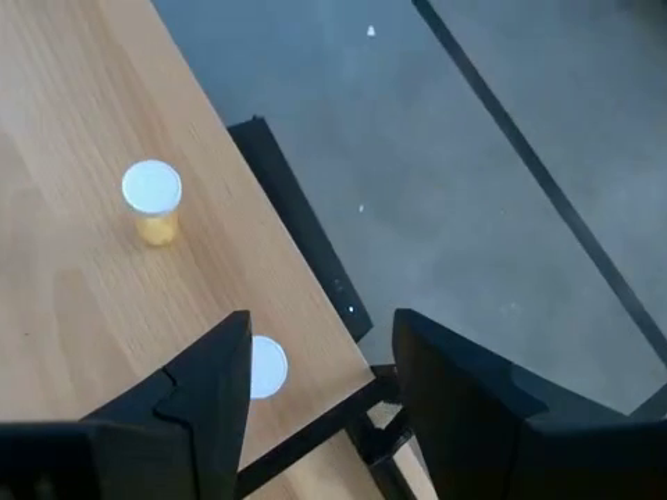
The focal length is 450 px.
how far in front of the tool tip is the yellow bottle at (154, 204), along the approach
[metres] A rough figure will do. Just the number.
0.10
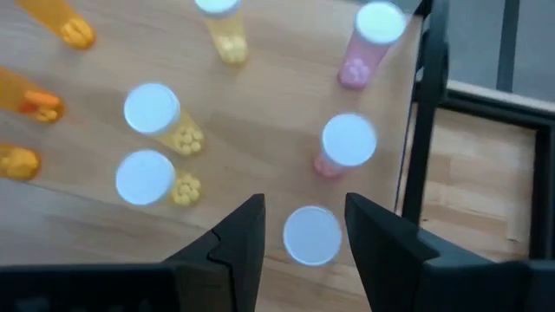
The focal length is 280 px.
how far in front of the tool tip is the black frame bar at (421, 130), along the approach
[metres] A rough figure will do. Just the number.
0.07
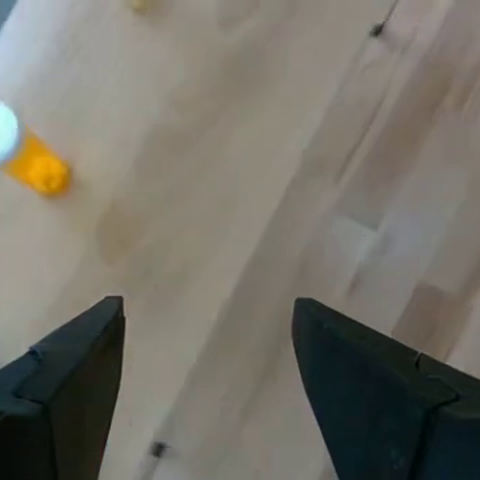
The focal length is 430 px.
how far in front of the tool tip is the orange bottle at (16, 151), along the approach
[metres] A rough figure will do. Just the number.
0.09
